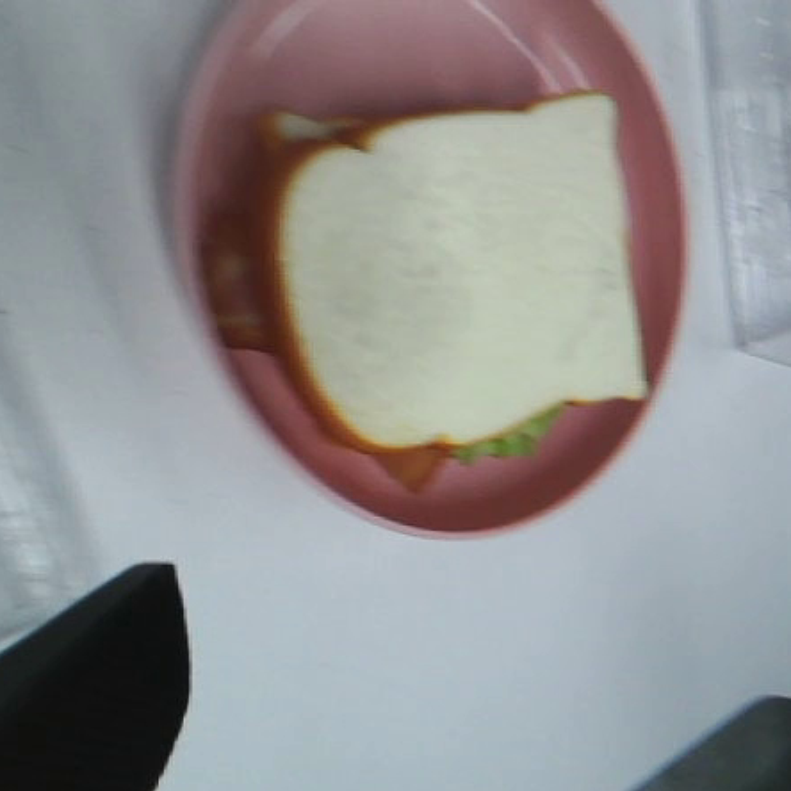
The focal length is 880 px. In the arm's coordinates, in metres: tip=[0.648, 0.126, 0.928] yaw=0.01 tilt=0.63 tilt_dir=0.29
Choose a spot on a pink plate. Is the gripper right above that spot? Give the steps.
Pink plate: pixel (314, 57)
Where the gripper would land: (128, 381)
Offset right in the image ≈ 0.062 m
Offset up in the image ≈ 0.101 m
Image right, in the arm's axes = (cos(yaw), sin(yaw)) = (cos(0.01), sin(0.01)) = (1.000, 0.010)
Image up, in the arm's axes = (-sin(yaw), cos(yaw)) = (-0.010, 1.000)
Move = offset right × image right + offset up × image up = 0.062 × (1.000, 0.010) + 0.101 × (-0.010, 1.000) = (0.061, 0.102) m
Target = tip + move = (0.648, 0.126) + (0.061, 0.102) = (0.709, 0.228) m
Distance to move = √(0.061² + 0.102²) = 0.119 m
Lined up (within 0.02 m)? 0.119 ≥ 0.02, so no
